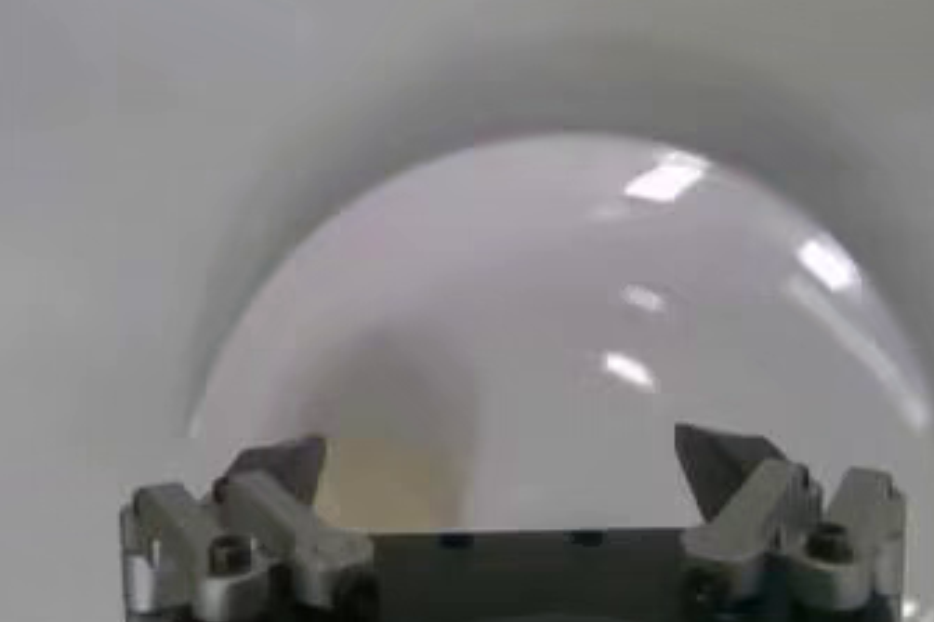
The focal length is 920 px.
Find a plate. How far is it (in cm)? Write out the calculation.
Pixel: (559, 338)
Edges: (256, 294), (933, 406)
Size in pixels = √((933 - 256)² + (406 - 294)²) = 686 px
True size ≈ 28.4 cm
Distance = focal length · true size / size in pixels = 920 · 28.4 / 686 = 38.1 cm
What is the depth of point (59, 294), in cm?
38.6
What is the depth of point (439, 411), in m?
0.389
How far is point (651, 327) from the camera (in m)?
0.393
